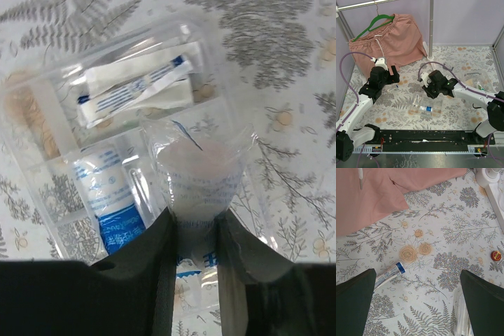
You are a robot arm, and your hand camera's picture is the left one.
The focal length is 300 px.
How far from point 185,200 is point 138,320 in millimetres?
71

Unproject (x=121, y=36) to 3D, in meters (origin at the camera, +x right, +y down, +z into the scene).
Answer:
(-0.033, -0.093, 0.220)

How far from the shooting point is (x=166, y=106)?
21.5 cm

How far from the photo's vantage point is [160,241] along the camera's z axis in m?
0.094

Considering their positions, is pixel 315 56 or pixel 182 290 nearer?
pixel 315 56

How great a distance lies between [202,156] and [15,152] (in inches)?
7.08

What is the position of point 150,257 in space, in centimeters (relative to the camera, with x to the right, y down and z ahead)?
(-0.5, 2.4, 8.1)

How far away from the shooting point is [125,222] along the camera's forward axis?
8.37 inches

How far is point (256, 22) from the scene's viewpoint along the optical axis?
0.206m

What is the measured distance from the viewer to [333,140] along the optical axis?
0.705 feet

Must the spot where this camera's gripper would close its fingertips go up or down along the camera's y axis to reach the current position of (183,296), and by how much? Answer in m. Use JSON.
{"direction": "down", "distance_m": 0.090}

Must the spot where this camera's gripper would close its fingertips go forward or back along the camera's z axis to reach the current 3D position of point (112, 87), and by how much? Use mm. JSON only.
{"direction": "forward", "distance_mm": 62}

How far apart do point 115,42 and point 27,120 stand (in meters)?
0.089

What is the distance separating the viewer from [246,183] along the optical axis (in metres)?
0.230

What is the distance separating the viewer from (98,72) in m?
0.217

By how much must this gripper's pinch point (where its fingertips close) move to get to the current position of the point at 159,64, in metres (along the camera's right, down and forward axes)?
(-0.021, -0.091, 0.061)

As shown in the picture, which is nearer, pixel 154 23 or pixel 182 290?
pixel 154 23

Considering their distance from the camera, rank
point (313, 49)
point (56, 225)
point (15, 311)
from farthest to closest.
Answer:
1. point (56, 225)
2. point (313, 49)
3. point (15, 311)

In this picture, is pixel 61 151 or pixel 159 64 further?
pixel 61 151

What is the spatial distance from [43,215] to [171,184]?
0.542ft

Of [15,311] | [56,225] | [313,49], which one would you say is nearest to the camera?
[15,311]

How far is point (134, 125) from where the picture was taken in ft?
0.756

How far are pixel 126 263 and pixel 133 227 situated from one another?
0.140m

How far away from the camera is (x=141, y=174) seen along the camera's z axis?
23.5cm

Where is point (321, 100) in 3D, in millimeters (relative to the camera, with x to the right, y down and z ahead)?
(112, -49, 210)

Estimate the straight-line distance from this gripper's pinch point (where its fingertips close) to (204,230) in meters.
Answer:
0.022

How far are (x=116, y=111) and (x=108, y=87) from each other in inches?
0.77
